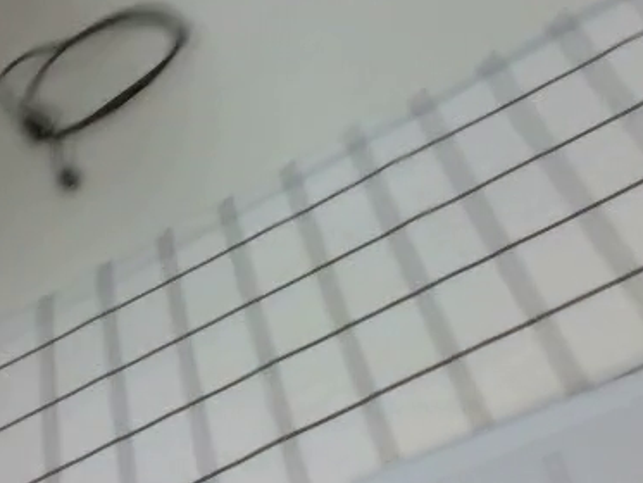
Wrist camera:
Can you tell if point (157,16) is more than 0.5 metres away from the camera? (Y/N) Y
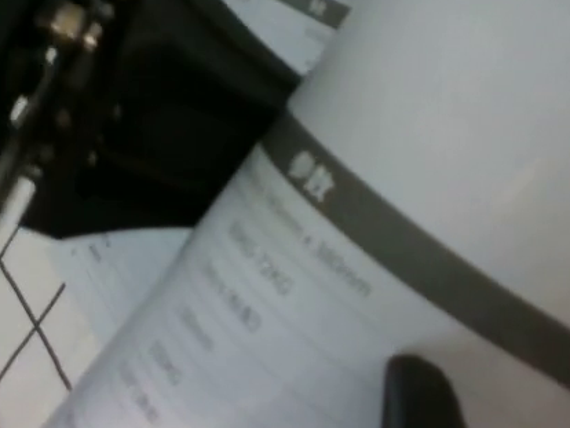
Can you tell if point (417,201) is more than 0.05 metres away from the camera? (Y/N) Y
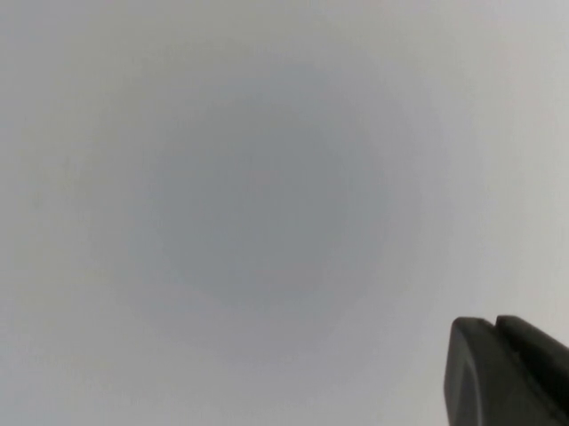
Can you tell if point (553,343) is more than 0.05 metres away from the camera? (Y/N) Y
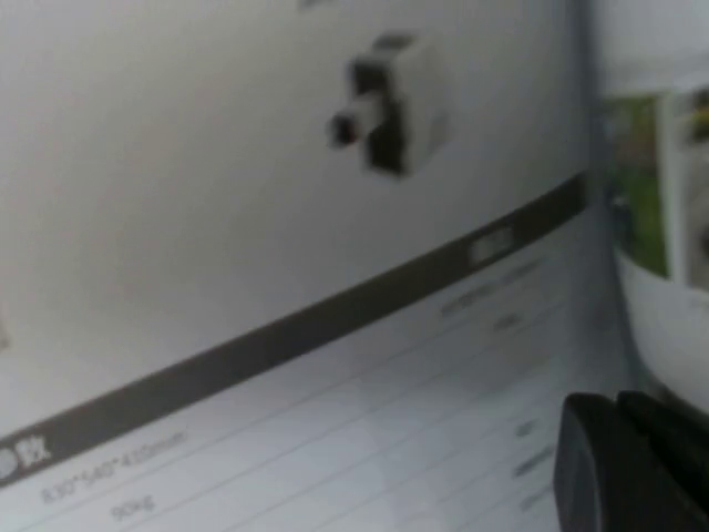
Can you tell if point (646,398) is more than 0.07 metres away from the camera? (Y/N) Y
